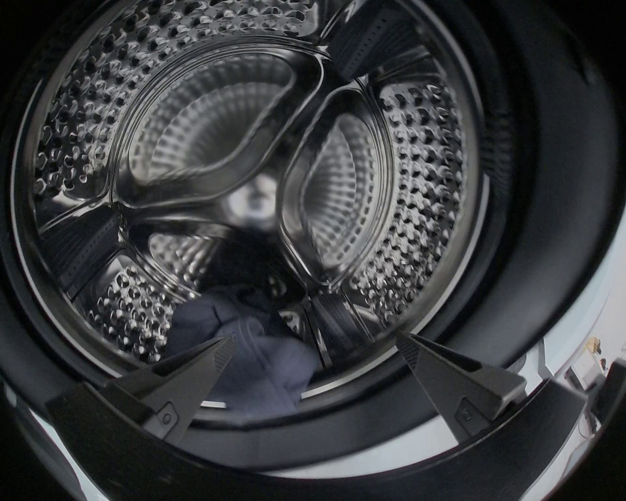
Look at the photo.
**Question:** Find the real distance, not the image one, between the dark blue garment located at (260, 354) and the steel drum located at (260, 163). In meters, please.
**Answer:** 0.231 m

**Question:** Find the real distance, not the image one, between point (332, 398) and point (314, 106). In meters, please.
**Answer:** 0.364 m

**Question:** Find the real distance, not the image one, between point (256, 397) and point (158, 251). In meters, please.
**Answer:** 0.288 m

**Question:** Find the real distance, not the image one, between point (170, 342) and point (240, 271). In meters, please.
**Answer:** 0.173 m

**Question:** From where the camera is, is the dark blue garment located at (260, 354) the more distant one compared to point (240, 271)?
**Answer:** no

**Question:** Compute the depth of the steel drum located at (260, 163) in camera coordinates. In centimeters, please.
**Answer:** 20.8 cm

